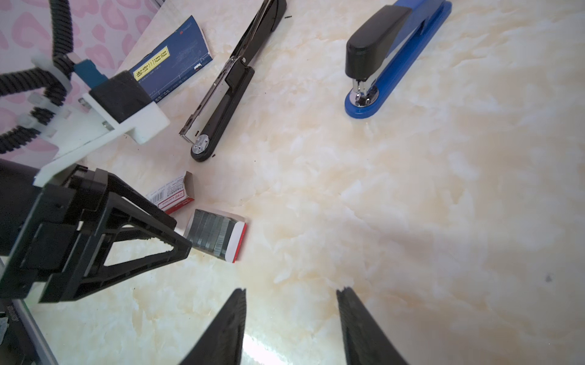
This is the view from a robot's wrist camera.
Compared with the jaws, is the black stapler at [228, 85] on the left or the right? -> left
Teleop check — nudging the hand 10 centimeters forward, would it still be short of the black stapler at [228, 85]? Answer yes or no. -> yes
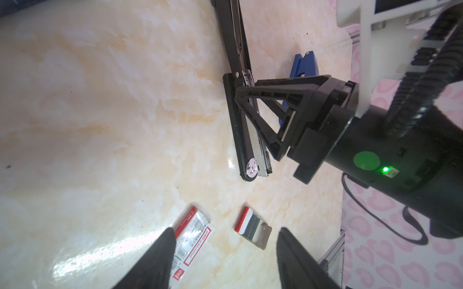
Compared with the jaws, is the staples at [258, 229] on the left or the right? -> right
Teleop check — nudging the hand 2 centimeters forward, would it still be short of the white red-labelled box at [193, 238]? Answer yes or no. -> yes
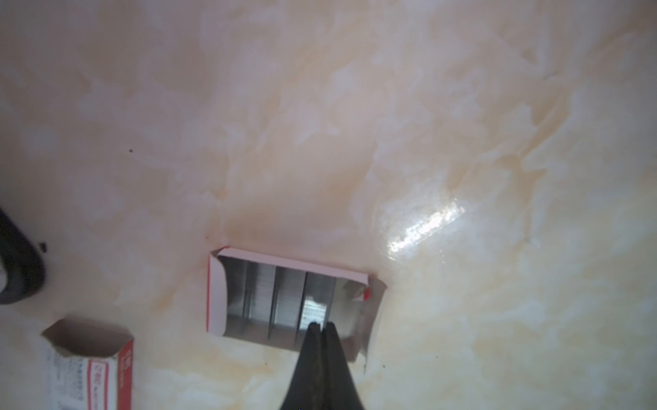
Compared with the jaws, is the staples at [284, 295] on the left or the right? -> left
